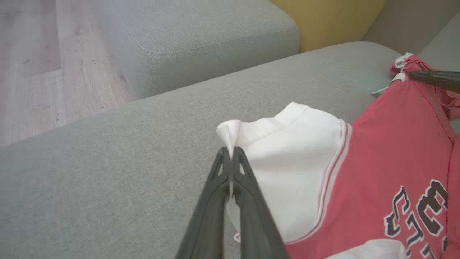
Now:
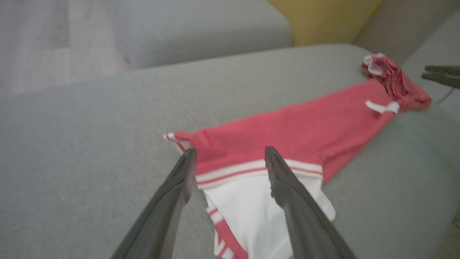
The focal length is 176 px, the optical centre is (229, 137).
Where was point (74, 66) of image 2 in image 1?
[67, 89]
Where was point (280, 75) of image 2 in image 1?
[303, 93]
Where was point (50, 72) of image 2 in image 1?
[42, 99]
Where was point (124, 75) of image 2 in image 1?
[115, 115]
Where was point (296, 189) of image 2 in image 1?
on the gripper
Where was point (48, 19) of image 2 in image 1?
[37, 41]
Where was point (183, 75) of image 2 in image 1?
[188, 107]
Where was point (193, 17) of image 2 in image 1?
[190, 29]
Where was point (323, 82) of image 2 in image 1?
[354, 97]
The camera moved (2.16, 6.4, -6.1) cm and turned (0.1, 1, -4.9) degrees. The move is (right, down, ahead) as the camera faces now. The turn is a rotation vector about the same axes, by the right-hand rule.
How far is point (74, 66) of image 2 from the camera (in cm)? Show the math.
In image 1: (67, 89)
Lens distortion: too large to triangulate
Depth ≈ 78.6 cm
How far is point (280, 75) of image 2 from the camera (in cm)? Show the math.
In image 1: (303, 93)
Lens distortion: small
Corrected for the turn = (303, 93) rotated by (-0.1, -1, 4.9) degrees = (303, 100)
Disparity in y = 100 - 75 = 25 px
Pixels from centre = 100 - 137 = -37 px
Depth = (focal length × move down - pixels from centre × move ahead) / disparity = (176 × 6.4 - (-37) × (-6.1)) / 25 = (1126.4 - 225.7) / 25 = 900.7 / 25 = 36.0 cm
